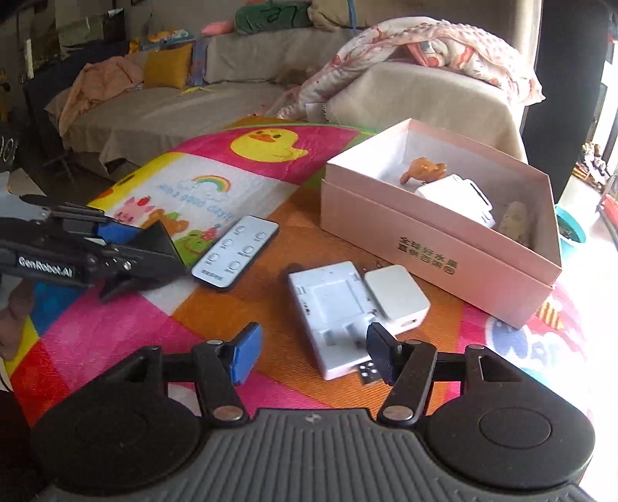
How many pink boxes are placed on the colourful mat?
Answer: One box.
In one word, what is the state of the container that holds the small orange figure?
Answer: Open
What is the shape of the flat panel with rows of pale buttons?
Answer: The panel is rectangular with rounded corners.
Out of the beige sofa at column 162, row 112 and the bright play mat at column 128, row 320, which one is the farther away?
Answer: The beige sofa
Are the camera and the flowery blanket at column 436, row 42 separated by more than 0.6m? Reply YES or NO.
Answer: NO
